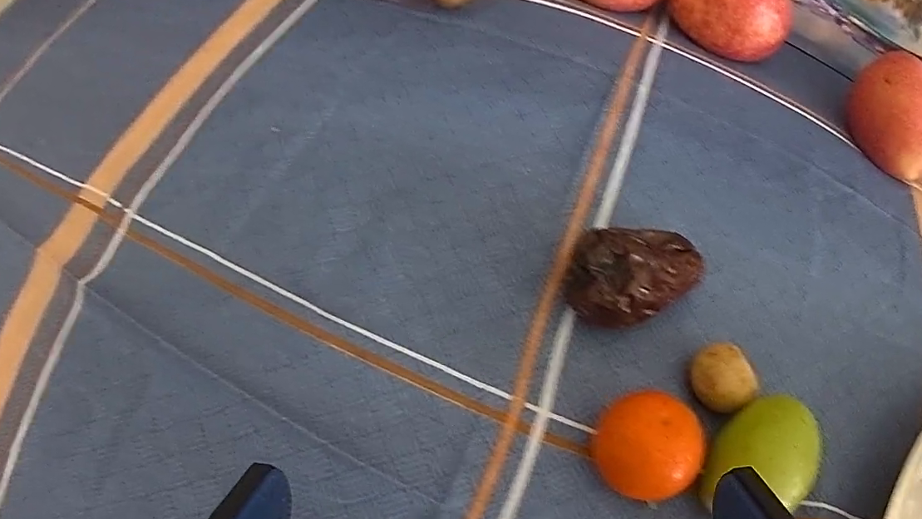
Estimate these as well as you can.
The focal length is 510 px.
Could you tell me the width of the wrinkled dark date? Approximately 3.5 cm.
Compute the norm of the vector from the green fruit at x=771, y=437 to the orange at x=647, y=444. Approximately 4.4 cm.
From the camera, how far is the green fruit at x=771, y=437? Approximately 14.6 cm.
